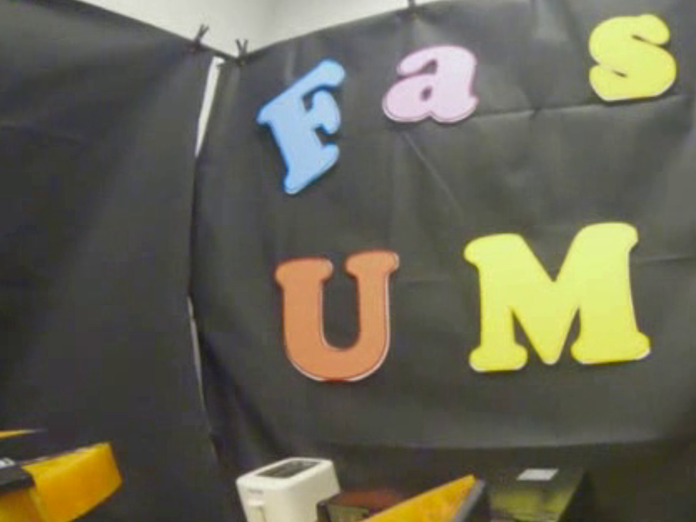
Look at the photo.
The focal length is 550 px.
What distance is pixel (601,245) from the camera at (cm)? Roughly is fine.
Pixel (601,245) sits about 96 centimeters away.
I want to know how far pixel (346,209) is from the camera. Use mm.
1261 millimeters, roughly.
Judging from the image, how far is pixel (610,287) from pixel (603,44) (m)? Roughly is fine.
My estimate is 0.67 meters.
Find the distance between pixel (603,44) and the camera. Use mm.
Looks like 1069 millimeters.
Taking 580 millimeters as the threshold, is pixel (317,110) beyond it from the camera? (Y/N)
Y.
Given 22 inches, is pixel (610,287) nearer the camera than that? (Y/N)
N.
